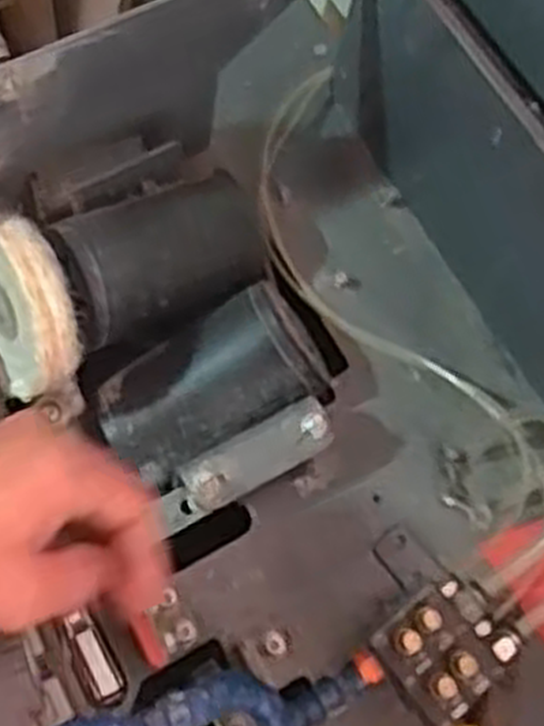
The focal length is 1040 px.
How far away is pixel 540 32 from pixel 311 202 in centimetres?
20.7

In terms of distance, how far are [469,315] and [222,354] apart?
167mm

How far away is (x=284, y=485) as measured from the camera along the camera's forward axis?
644 millimetres

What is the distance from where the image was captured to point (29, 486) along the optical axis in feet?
1.367

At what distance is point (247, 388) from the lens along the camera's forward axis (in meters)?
0.607

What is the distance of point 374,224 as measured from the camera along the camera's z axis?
690 mm

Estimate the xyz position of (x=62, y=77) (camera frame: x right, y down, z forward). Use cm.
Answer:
(-10.7, -14.5, 51.2)

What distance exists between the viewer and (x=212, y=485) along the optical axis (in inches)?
23.08

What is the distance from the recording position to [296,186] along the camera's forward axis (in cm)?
68.4

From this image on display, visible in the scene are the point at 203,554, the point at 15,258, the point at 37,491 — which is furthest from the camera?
the point at 203,554

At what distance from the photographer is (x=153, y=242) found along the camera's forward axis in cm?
59.3

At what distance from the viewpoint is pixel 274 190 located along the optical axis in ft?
2.224

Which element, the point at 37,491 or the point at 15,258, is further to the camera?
the point at 15,258

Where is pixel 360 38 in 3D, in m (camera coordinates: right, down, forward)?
(0.057, -0.203, 0.640)

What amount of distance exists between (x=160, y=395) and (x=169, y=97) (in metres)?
0.175

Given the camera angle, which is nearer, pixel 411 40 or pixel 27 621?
pixel 27 621

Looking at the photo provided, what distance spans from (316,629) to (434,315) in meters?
0.202

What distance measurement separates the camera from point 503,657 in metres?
0.555

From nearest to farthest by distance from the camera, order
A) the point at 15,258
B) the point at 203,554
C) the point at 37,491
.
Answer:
the point at 37,491, the point at 15,258, the point at 203,554

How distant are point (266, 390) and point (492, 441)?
0.480 ft

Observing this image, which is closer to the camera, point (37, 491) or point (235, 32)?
point (37, 491)

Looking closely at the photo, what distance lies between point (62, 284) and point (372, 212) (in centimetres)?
24.0

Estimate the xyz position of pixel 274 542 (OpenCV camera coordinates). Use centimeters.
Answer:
(0.0, 10.1, 62.7)
